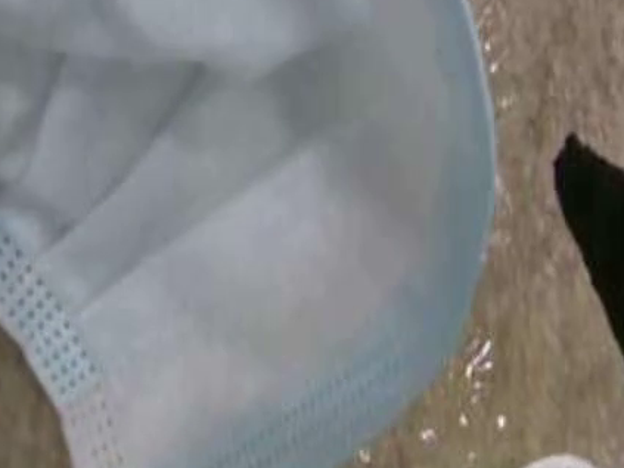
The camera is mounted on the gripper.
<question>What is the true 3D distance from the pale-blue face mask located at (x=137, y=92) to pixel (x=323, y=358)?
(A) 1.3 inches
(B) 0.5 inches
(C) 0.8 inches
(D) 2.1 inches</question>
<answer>(D)</answer>
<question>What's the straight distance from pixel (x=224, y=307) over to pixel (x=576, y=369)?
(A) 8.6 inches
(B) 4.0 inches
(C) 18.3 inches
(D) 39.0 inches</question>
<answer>(B)</answer>
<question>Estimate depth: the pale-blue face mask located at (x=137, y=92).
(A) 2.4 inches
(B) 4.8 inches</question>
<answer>(B)</answer>
